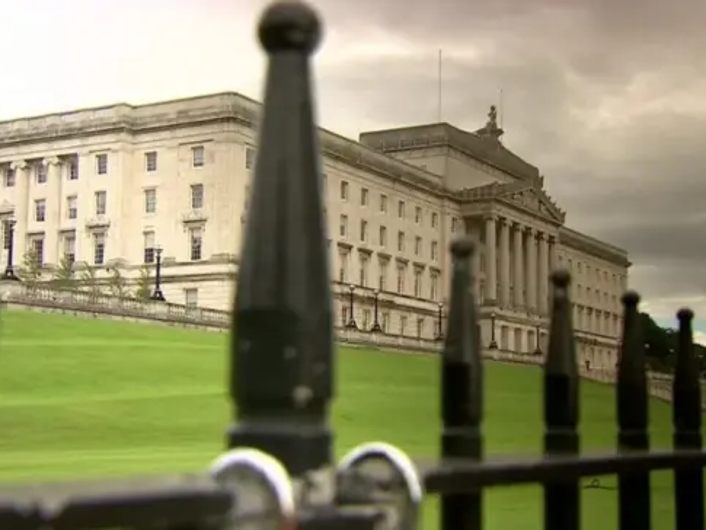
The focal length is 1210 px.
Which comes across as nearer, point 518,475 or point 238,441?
point 238,441

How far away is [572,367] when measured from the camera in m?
2.63

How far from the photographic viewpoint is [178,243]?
2542 inches

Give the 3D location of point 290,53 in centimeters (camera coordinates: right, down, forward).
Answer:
(-9, -30, 174)

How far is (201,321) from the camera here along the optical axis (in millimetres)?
46014

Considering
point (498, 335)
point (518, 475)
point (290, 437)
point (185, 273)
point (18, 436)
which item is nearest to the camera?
point (290, 437)

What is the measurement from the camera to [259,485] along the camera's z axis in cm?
156

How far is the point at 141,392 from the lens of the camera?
21.2 metres

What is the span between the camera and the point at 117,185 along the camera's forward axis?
215 ft

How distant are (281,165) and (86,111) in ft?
221

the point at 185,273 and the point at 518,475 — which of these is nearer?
the point at 518,475

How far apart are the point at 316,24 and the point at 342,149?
6718 cm

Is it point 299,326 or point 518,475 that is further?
point 518,475

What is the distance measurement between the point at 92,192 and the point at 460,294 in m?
66.3

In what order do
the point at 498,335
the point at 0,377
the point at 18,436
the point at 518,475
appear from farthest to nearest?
the point at 498,335 → the point at 0,377 → the point at 18,436 → the point at 518,475

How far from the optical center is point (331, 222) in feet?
222

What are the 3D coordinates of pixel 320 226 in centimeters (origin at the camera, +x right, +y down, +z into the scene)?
(-5, -5, 171)

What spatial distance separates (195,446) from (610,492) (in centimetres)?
810

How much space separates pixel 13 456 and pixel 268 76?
1157 cm

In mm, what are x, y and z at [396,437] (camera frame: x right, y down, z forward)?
(485, 1918, 13513)

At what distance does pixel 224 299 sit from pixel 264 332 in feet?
192

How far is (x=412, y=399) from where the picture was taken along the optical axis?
19.9m

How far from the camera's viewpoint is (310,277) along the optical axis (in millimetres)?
1692
